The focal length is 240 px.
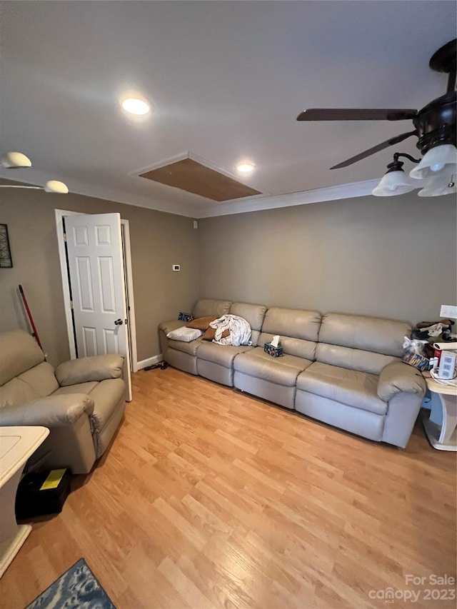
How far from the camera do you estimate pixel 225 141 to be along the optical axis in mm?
1744

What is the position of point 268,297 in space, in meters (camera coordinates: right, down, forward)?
(0.61, -0.11, 3.60)

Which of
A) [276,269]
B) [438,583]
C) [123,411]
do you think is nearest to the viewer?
[438,583]

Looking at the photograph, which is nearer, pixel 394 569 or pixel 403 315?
pixel 394 569

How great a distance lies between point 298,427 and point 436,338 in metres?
1.56

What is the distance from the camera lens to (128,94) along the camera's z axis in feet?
4.17

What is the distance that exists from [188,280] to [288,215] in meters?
1.98

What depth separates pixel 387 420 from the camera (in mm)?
2027

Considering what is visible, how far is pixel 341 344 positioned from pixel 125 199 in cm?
328

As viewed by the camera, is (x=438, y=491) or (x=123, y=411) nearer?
(x=438, y=491)

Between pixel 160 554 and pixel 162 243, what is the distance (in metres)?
3.42

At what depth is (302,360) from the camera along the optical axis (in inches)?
111

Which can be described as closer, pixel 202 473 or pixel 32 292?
pixel 202 473

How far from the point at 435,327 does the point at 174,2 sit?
294 cm

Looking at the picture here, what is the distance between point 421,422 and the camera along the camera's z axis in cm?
243

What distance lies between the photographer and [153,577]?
1.23 metres

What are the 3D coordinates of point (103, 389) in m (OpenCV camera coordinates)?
(-1.10, 0.75, 2.09)

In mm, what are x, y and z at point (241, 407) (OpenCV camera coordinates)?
(148, 1153, 2668)

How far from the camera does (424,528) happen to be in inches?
57.4

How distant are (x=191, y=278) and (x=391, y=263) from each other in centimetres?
298

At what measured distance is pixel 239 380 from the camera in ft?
9.55

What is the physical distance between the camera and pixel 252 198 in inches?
134

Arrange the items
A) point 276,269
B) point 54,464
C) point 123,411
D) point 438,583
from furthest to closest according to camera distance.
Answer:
1. point 276,269
2. point 123,411
3. point 54,464
4. point 438,583
